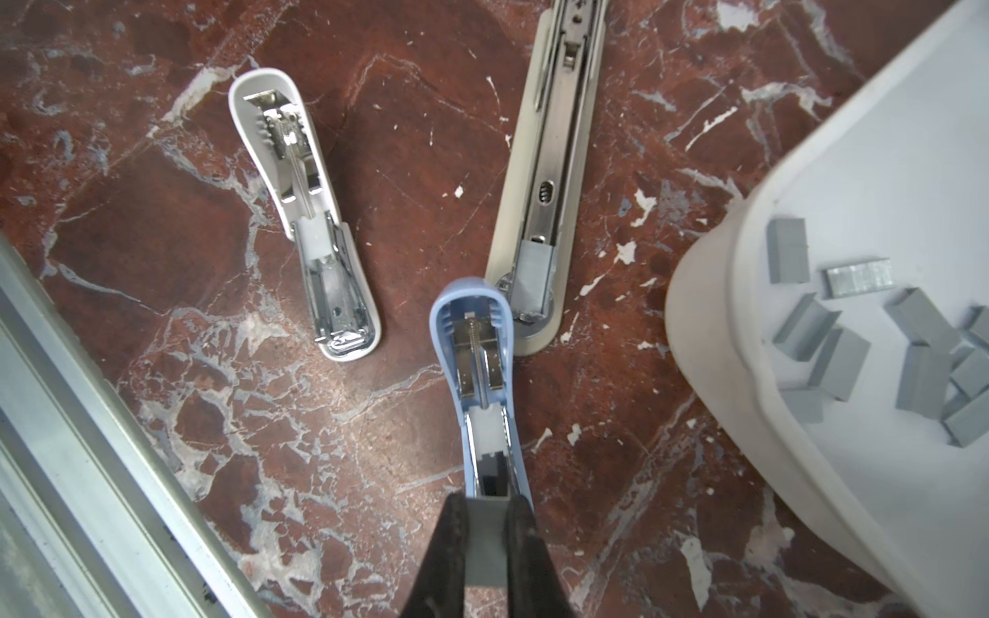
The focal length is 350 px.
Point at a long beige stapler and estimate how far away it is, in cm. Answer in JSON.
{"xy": [557, 160], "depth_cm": 13.9}
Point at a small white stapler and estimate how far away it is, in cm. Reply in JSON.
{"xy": [299, 214], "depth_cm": 15.0}
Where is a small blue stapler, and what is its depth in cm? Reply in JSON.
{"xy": [474, 343], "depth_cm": 13.1}
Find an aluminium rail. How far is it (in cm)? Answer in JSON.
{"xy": [80, 455], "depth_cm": 15.9}
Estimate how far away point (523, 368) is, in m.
0.159
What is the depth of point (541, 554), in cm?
7.1
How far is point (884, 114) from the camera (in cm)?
16.1
